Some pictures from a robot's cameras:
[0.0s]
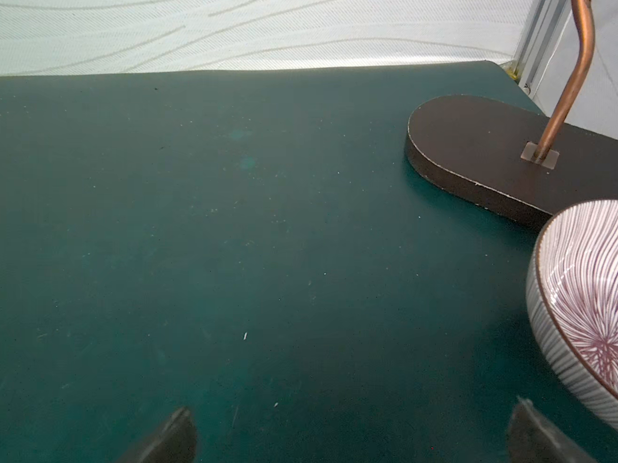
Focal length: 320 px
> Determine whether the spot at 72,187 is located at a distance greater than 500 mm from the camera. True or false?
False
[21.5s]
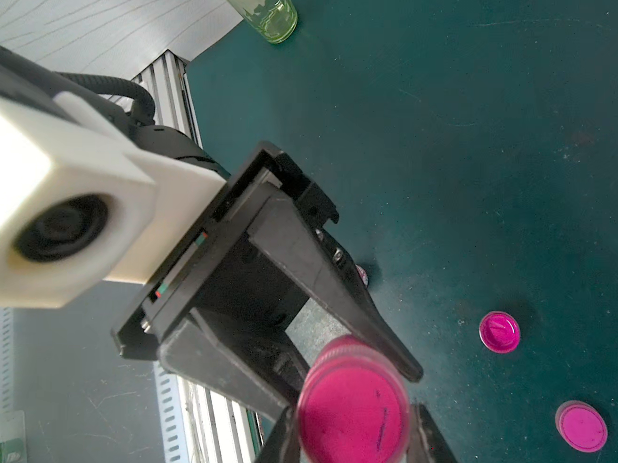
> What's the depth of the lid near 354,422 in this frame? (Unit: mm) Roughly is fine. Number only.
85
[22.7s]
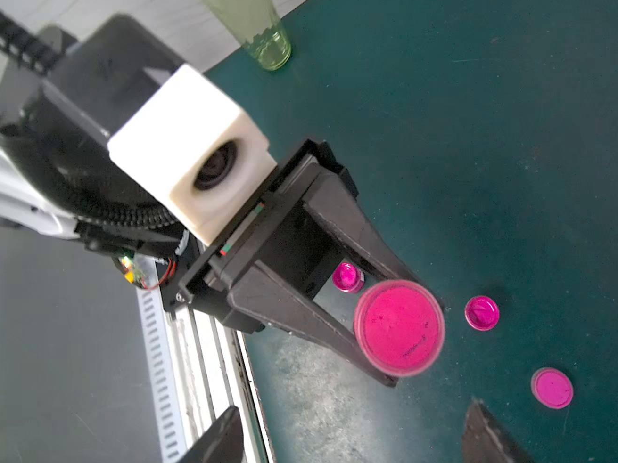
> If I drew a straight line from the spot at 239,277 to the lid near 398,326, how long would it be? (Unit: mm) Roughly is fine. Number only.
76
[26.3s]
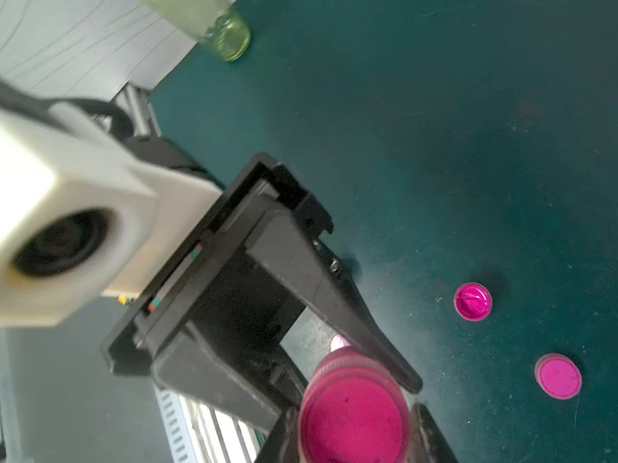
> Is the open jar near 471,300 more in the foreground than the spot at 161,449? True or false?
True
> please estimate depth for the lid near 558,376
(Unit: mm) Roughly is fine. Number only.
246
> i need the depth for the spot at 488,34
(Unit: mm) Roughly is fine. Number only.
330
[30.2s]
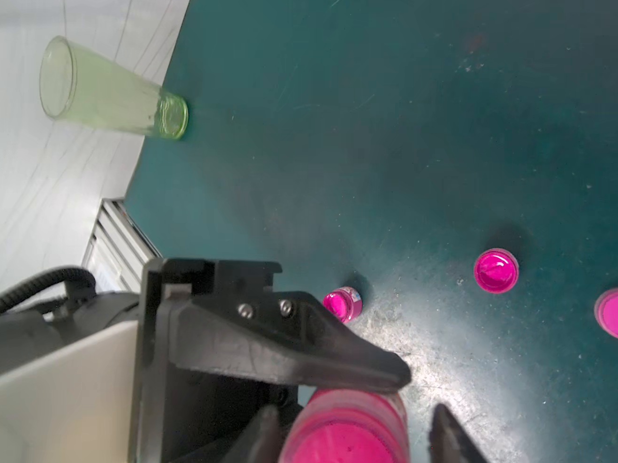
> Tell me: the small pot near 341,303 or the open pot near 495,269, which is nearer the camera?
open pot
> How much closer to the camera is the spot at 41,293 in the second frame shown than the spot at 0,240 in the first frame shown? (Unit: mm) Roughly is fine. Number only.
165
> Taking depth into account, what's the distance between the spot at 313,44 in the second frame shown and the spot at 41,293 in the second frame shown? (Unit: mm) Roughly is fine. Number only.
466
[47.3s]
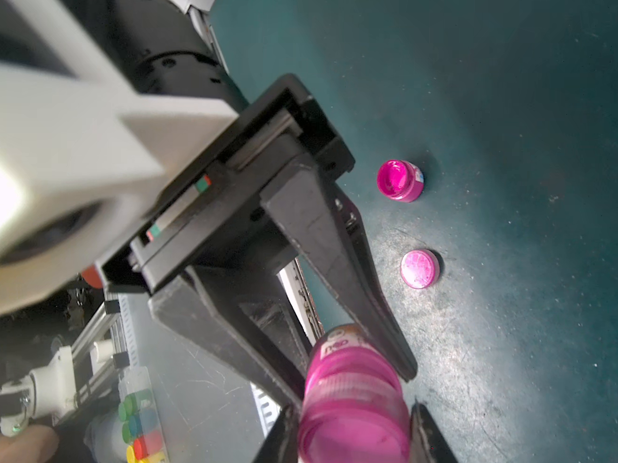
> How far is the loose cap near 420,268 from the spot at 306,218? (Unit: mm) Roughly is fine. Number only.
196
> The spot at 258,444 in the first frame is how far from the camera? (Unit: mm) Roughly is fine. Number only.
150
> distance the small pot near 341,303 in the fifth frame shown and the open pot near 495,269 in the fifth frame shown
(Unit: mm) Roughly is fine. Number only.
142
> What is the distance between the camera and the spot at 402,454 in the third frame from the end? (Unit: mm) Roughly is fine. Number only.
81
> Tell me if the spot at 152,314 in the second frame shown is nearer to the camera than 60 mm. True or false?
False
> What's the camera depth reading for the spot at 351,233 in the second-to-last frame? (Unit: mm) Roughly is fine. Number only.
340
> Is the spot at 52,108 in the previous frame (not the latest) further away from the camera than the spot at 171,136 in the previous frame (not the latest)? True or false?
False
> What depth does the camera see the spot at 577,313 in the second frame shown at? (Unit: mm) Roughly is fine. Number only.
249
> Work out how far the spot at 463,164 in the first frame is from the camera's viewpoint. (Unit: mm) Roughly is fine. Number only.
247
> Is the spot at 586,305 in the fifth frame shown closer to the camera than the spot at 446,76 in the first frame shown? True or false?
True
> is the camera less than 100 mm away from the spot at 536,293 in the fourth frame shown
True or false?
False
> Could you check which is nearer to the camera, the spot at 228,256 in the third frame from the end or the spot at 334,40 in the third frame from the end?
spot at 228,256 in the third frame from the end
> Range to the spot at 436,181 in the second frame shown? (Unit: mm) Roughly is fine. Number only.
334
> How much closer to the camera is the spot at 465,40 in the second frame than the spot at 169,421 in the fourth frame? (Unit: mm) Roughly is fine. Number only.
104
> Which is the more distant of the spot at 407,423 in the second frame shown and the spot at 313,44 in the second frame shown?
spot at 313,44 in the second frame shown
